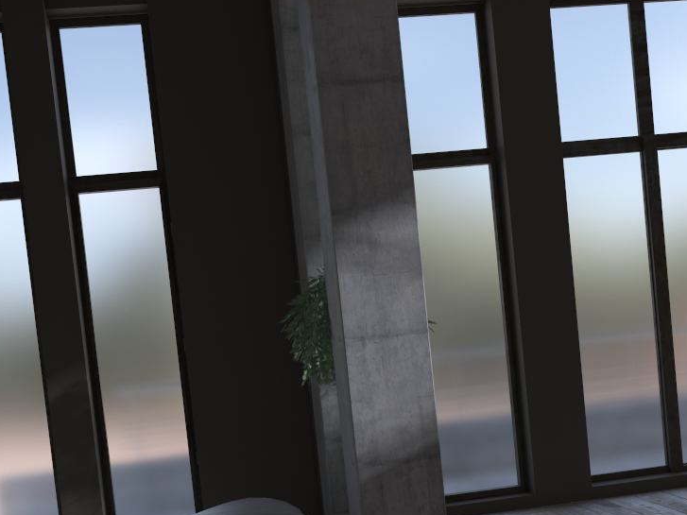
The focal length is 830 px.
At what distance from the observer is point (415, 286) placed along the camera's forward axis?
4.82m

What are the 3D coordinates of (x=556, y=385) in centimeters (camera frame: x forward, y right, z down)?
(703, 179, 108)

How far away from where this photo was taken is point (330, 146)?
4.80m

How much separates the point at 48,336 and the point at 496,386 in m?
3.72

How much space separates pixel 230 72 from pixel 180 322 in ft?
6.37

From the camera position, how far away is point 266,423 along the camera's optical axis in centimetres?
624

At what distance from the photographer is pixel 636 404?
24.2ft

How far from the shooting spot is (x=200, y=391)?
20.3ft

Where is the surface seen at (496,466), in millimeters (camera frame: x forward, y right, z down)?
(7074, 1325, 1797)

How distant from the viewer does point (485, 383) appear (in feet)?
23.4

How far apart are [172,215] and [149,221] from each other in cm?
37

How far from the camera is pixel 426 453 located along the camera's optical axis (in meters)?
4.73

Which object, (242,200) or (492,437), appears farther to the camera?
(492,437)

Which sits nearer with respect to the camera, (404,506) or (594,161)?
(404,506)

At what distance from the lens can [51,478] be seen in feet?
20.3

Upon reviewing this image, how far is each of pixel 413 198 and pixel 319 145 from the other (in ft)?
2.04

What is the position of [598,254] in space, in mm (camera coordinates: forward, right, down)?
(7428, 2211, -10)

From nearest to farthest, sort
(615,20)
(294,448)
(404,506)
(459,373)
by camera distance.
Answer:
(404,506) < (294,448) < (459,373) < (615,20)

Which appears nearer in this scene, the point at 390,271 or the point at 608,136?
the point at 390,271

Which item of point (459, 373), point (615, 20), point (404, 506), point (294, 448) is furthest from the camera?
point (615, 20)

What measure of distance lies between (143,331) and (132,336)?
9 cm

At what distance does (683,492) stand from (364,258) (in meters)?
4.01

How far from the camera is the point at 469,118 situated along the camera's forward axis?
24.0ft
